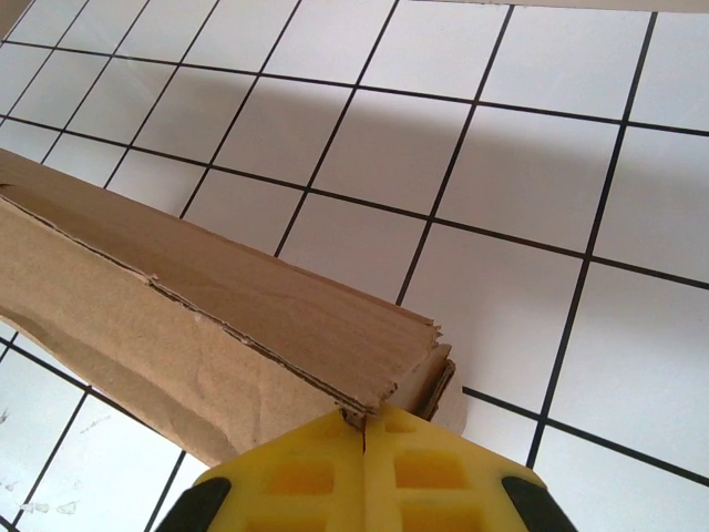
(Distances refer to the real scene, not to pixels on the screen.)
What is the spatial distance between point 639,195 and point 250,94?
317 mm

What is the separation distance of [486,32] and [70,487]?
45.6 cm

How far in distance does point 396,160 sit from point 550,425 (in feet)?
0.664

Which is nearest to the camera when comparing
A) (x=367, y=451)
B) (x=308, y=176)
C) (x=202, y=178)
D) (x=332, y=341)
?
(x=367, y=451)

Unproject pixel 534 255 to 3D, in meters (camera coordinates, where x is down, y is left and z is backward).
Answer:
(-0.009, -0.112, -0.271)

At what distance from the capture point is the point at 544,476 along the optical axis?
229 millimetres

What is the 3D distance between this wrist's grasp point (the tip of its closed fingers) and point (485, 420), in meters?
0.176

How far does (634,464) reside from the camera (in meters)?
0.220

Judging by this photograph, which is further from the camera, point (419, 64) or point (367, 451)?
point (419, 64)

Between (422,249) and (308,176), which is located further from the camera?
(308,176)

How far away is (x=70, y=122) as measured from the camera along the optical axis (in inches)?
17.75

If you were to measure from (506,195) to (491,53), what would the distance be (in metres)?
0.126

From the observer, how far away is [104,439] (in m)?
0.307

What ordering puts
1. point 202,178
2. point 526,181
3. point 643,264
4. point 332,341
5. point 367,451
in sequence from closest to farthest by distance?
point 367,451, point 332,341, point 643,264, point 526,181, point 202,178

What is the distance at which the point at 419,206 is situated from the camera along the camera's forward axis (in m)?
0.305

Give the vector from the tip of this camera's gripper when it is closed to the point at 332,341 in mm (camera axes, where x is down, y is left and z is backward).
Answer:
(-19, 7, -3)

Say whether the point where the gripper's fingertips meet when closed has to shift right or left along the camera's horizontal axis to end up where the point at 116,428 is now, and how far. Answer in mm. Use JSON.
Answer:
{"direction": "left", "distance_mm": 170}

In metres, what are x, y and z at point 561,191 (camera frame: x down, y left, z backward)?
(-0.051, -0.134, -0.282)

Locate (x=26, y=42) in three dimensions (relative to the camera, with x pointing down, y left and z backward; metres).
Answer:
(-0.279, 0.401, -0.531)

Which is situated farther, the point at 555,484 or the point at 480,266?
the point at 480,266

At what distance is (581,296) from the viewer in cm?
25.6

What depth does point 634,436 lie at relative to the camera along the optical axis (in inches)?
8.83

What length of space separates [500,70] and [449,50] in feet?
0.154

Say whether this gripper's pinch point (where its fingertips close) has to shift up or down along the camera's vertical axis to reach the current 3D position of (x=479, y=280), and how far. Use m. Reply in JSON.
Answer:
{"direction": "up", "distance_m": 0.028}

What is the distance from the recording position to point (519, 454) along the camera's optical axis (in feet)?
0.773

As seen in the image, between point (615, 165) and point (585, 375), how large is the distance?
0.447 ft

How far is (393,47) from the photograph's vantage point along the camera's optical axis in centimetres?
36.5
